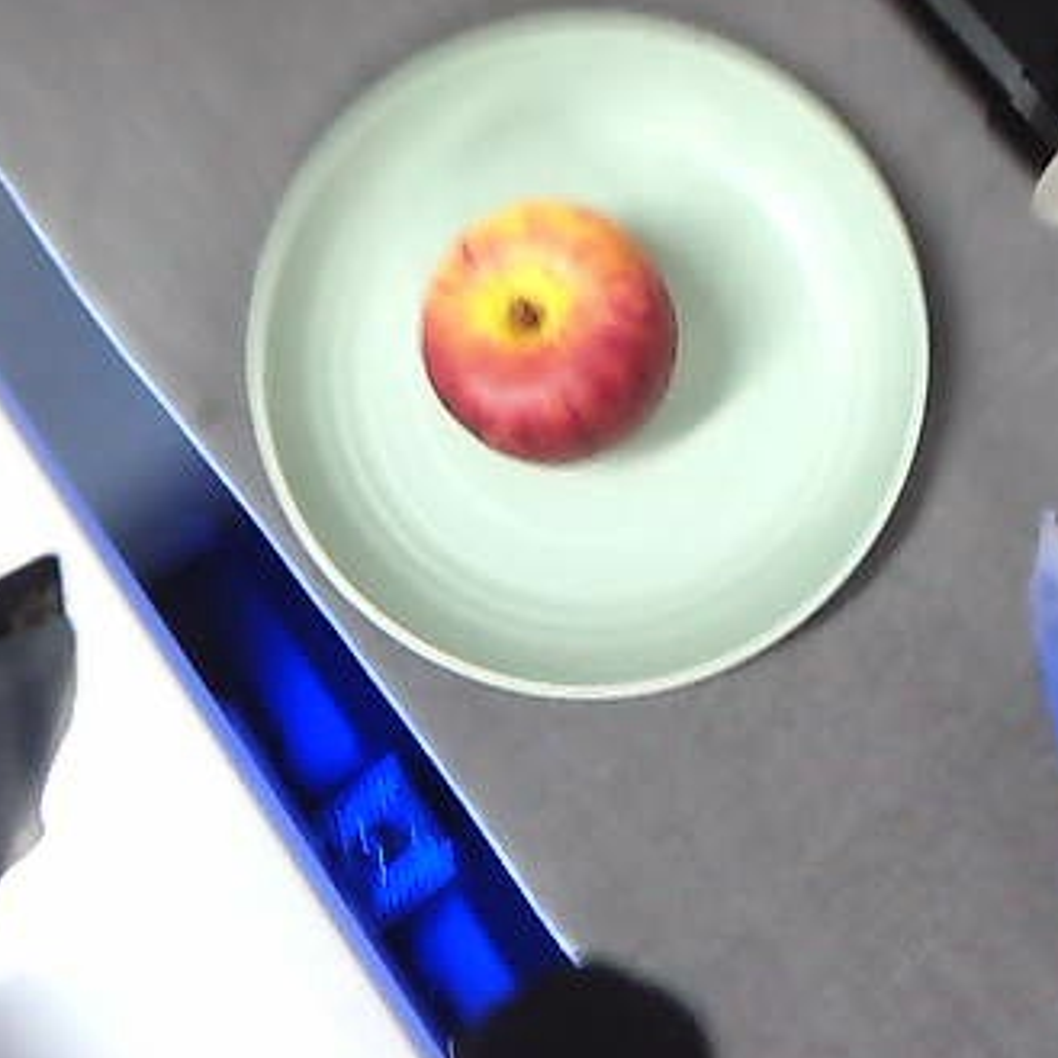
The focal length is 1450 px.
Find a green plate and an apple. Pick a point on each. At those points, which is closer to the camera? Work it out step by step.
Green plate: pixel (628, 570), depth ≈ 42.9 cm
Apple: pixel (551, 319), depth ≈ 38.6 cm
Comparison: 38.6 < 42.9
Closer: apple
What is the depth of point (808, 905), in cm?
41.3
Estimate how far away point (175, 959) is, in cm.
41.5
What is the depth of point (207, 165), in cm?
47.2
